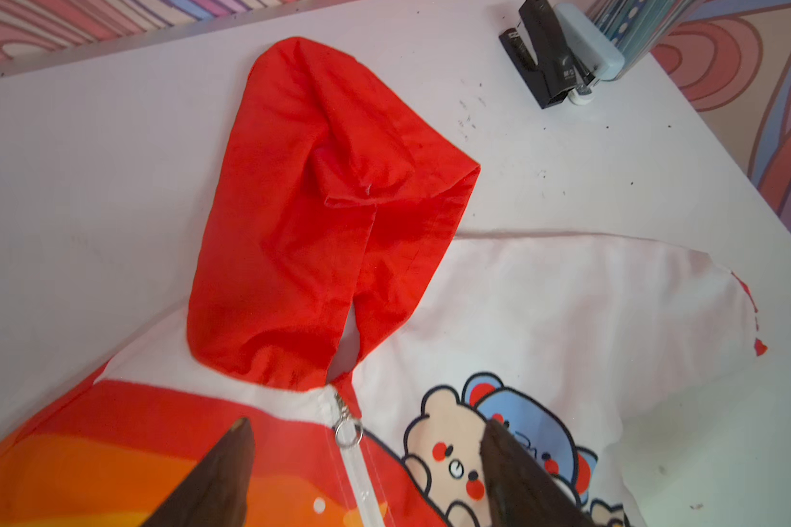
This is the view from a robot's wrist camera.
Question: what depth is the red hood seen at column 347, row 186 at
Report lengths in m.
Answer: 0.251 metres.

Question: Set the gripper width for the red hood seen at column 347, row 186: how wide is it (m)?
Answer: 0.180 metres.

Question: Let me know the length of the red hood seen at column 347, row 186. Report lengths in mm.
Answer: 264 millimetres.

